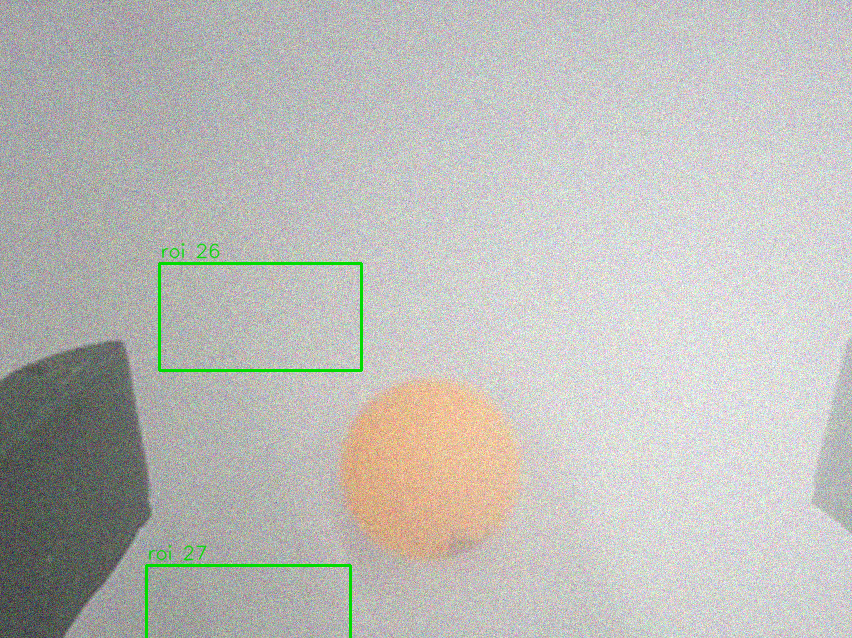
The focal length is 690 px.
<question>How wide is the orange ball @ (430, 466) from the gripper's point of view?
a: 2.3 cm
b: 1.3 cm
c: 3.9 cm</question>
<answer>c</answer>
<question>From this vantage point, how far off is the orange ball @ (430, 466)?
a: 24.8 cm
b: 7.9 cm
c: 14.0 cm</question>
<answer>c</answer>
